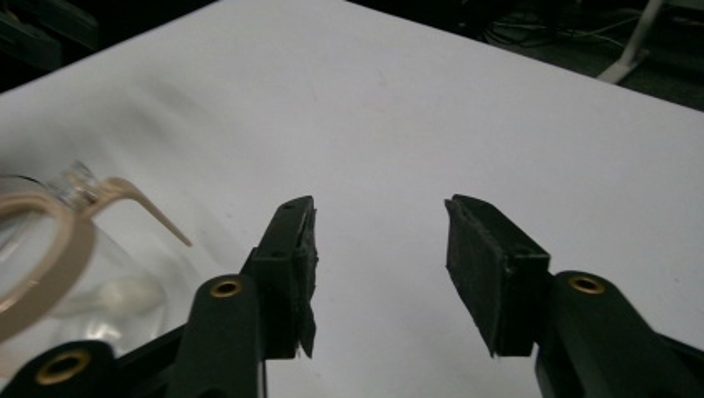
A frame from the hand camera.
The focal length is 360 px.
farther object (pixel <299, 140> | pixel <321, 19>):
pixel <321, 19>
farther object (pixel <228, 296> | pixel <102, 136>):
pixel <102, 136>
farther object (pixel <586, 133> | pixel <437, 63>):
pixel <437, 63>
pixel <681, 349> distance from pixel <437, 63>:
36.5 centimetres
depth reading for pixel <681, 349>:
6.0 centimetres
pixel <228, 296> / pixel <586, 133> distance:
31.6 centimetres
